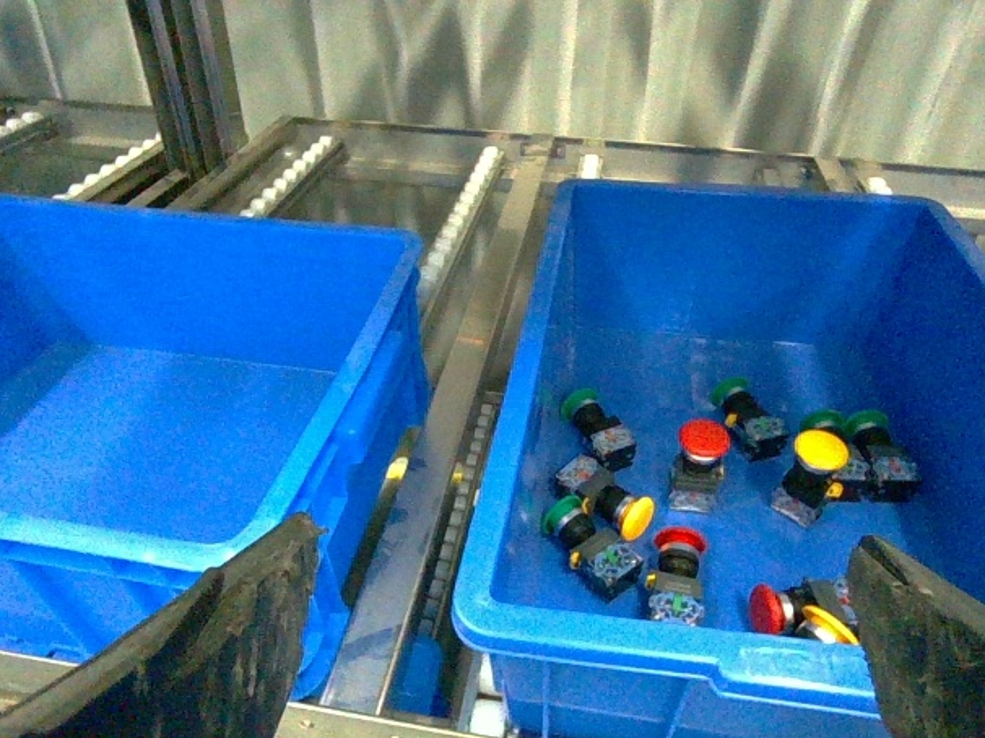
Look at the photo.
- Do you know how far the fingertips are from the button crate at 512,425? A rough figure will do.
- Something like 292mm.
